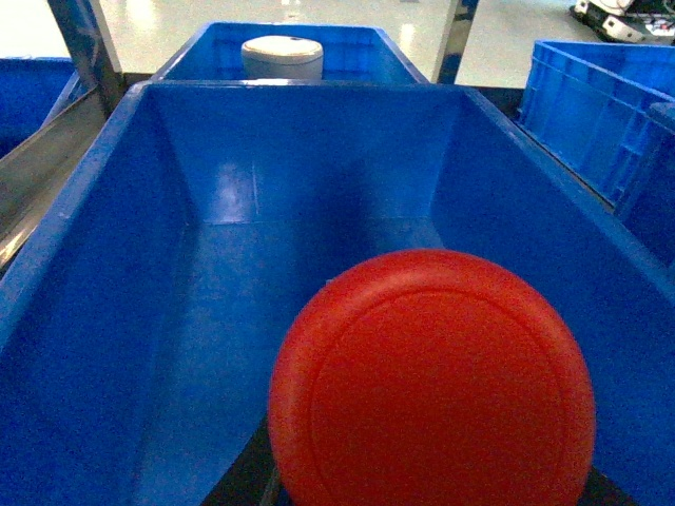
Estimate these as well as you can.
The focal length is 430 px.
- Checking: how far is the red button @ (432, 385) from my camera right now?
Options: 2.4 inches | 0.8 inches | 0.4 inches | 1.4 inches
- 2.4 inches
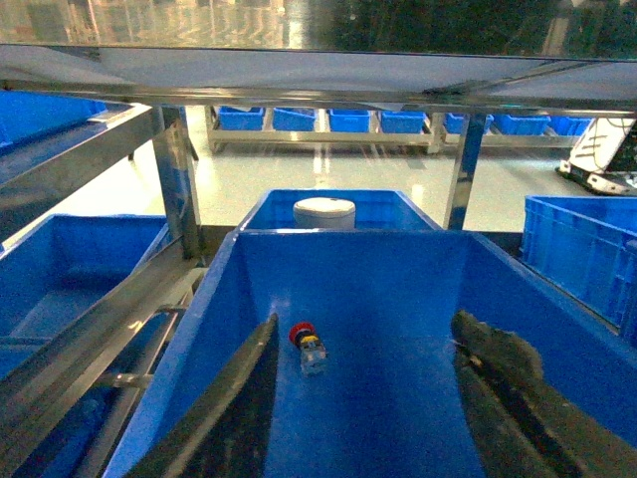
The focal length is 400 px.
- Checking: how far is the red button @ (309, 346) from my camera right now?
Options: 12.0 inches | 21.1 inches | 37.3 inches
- 21.1 inches
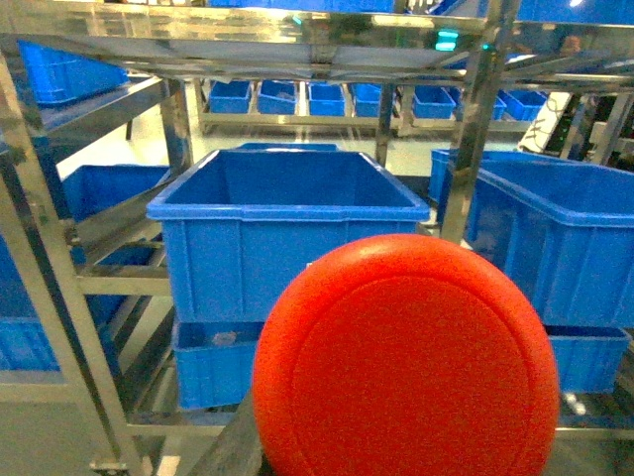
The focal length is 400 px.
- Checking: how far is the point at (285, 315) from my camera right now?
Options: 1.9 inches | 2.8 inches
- 2.8 inches
